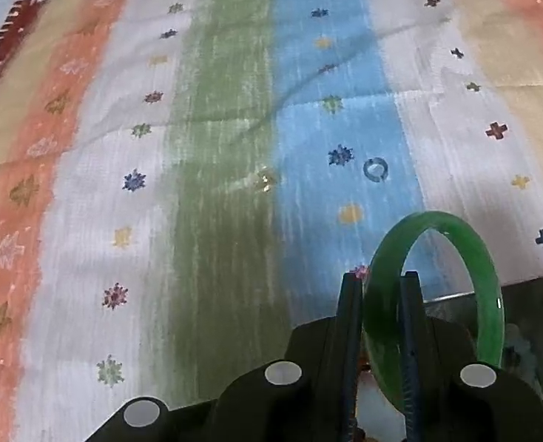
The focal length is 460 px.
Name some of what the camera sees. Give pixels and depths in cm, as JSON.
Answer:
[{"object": "shared striped cloth", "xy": [238, 103], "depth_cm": 43.7}]

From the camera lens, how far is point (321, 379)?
8.1cm

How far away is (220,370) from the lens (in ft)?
0.948

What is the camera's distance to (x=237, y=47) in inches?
19.30

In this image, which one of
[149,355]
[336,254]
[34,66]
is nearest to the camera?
[149,355]

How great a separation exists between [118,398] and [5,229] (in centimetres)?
21.5

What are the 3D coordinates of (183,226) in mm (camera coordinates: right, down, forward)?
(-72, 5, 365)

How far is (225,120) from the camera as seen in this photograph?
42.7cm

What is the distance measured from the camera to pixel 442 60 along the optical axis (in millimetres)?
425

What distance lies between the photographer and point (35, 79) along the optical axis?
0.529 meters

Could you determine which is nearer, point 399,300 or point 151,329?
point 399,300

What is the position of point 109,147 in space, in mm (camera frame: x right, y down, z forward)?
(-163, -67, 427)

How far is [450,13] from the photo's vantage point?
0.472 meters

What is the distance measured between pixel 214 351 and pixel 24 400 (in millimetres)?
163

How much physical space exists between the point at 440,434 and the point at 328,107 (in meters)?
0.377

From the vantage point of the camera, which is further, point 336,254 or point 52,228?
point 52,228

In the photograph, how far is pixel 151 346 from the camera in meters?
0.306

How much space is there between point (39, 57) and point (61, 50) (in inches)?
1.54
